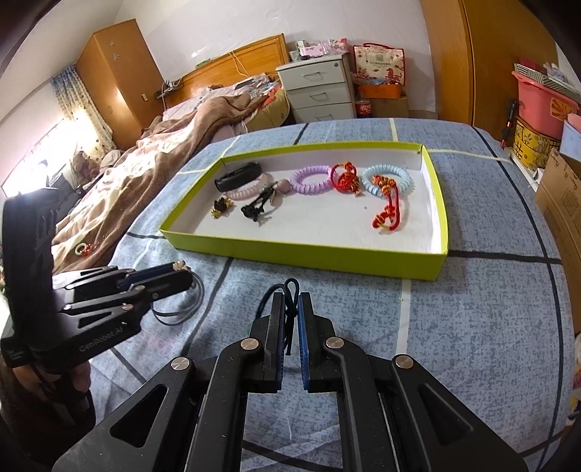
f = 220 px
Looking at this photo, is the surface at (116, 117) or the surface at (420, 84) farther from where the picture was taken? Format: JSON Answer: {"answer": "surface at (116, 117)"}
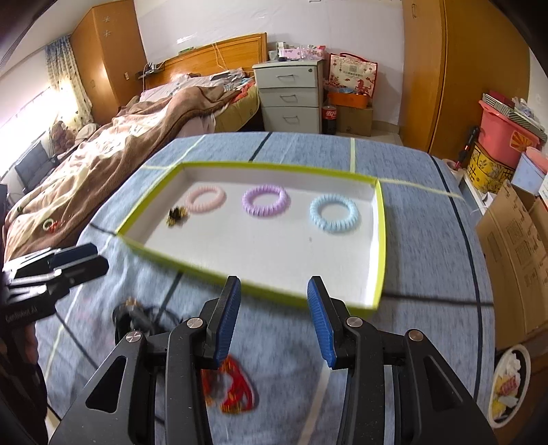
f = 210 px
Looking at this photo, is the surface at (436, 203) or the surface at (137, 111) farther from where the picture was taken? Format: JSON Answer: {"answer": "surface at (137, 111)"}
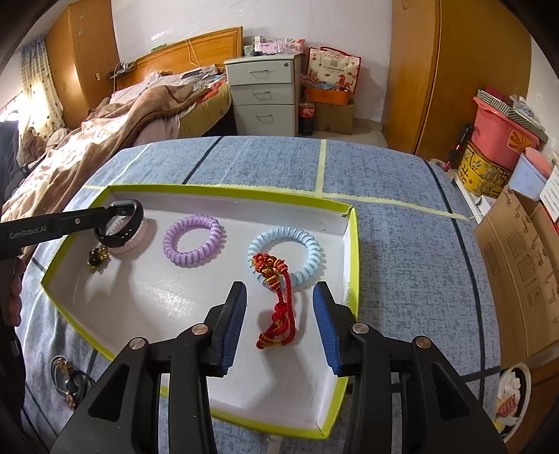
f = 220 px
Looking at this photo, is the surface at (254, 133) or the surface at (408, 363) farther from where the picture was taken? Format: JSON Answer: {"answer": "surface at (254, 133)"}
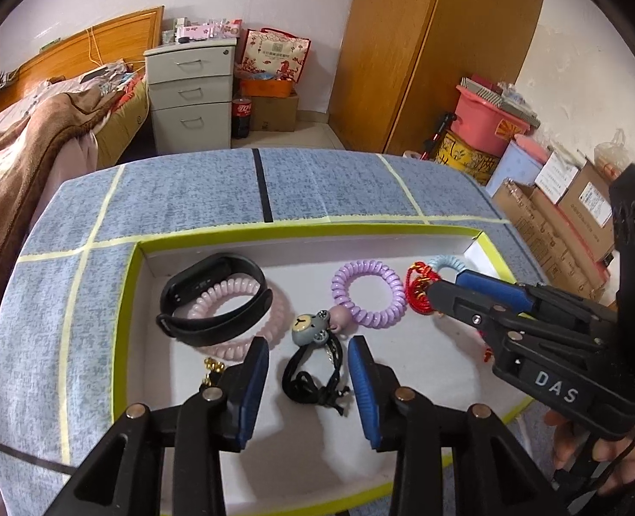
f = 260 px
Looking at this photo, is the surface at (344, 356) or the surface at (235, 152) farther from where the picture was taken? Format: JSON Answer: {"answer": "surface at (235, 152)"}
